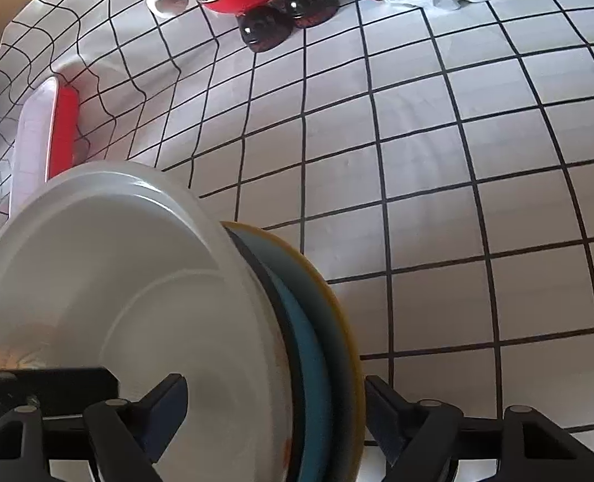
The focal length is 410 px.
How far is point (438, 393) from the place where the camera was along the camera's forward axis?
0.158 metres

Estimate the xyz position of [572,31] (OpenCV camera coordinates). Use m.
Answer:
(0.171, -0.134, 0.188)

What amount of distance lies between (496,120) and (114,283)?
19.9 cm

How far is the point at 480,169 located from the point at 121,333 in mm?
181

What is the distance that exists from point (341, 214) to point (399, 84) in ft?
0.305

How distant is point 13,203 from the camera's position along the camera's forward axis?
1.364 feet

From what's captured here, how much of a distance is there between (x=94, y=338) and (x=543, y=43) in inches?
11.24

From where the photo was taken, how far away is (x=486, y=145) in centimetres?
19.2

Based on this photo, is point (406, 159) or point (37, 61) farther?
point (37, 61)

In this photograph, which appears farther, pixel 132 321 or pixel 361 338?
pixel 361 338

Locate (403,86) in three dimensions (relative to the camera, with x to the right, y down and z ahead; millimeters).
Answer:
(66, -96, 234)

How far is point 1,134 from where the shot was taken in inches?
18.71

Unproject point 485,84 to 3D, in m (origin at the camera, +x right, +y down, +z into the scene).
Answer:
(0.108, -0.091, 0.206)

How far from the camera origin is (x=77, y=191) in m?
0.114

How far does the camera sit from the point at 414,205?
0.200 m

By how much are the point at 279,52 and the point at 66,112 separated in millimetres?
245

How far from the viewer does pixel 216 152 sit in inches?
11.69

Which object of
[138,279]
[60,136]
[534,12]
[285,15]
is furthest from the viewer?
[60,136]

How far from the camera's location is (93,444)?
0.066 metres

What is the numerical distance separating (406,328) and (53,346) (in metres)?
0.154

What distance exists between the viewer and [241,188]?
26.7 cm

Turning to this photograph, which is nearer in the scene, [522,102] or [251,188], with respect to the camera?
[522,102]

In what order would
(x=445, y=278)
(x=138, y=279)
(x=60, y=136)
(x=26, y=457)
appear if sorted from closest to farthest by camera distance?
(x=26, y=457), (x=138, y=279), (x=445, y=278), (x=60, y=136)
